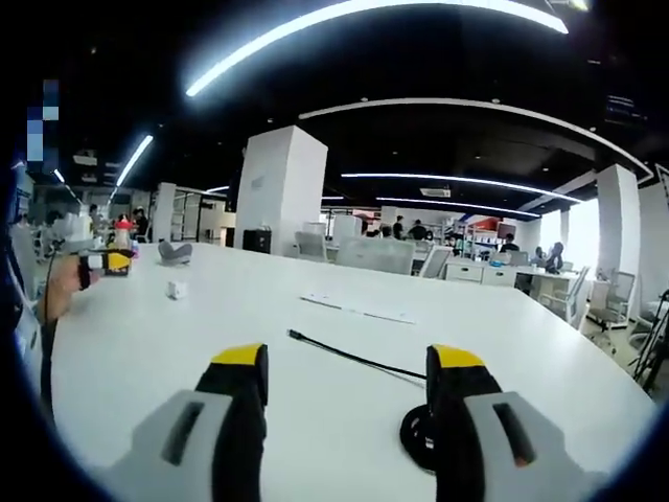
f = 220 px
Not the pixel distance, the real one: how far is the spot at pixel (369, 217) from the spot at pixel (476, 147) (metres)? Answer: approx. 2.95 m
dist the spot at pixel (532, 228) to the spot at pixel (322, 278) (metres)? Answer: approx. 6.63 m
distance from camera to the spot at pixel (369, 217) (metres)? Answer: approx. 5.23 m
